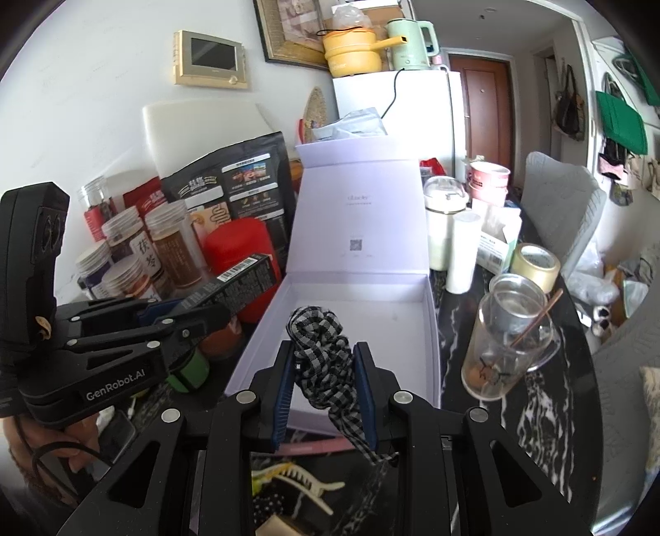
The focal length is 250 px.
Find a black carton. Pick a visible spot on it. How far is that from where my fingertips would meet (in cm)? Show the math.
Where the fingertips would meet: at (326, 351), depth ~ 12.9 cm
Black carton: at (243, 280), depth ~ 17.7 cm
Forward = object depth - fingertip depth = 17.7 - 12.9 = 4.8 cm
Right of the fingertips ~ -5.9 cm
Down from the fingertips ~ -3.7 cm
Distance = sqrt(forward**2 + right**2 + down**2) = sqrt(4.8**2 + (-5.9)**2 + (-3.7)**2) = 8.5 cm
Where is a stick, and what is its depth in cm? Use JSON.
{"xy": [539, 316], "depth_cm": 18.9}
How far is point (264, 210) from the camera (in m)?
0.416
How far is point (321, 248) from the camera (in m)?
0.397
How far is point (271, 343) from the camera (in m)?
0.344
